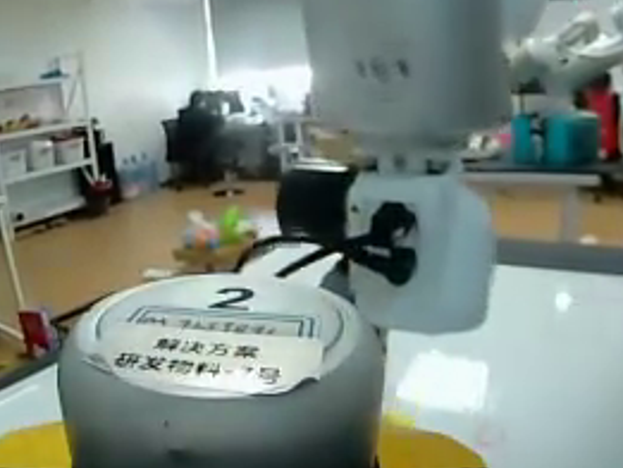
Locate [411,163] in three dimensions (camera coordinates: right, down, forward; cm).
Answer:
(4.5, -3.1, 22.0)

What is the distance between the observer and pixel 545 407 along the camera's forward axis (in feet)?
1.291

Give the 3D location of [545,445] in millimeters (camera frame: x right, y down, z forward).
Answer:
(190, 167, 347)

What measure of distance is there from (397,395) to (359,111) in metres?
0.313

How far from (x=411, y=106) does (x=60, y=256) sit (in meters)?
3.816

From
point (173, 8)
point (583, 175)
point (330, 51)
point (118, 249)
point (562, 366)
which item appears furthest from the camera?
point (173, 8)

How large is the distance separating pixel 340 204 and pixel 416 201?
3.7 cm

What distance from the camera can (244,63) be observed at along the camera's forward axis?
5.744 meters

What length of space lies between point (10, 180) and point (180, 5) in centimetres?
306.9

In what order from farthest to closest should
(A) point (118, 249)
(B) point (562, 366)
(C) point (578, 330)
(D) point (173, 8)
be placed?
(D) point (173, 8)
(A) point (118, 249)
(C) point (578, 330)
(B) point (562, 366)

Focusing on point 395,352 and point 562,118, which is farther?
point 562,118

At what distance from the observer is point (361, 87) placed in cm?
19.8

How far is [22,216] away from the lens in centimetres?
438.6

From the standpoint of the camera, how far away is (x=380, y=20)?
0.601ft

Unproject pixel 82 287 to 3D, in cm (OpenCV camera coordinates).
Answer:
(-138.8, 34.3, 285.4)

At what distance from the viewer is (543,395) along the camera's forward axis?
1.347 ft

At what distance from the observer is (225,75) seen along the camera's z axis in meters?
5.861

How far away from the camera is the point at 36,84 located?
174.90 inches

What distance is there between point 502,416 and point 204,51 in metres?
6.352

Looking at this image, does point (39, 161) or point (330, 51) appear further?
point (39, 161)

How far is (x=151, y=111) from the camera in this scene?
18.411ft

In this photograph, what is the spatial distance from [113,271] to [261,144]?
2.858 m

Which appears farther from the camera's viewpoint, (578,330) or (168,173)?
(168,173)
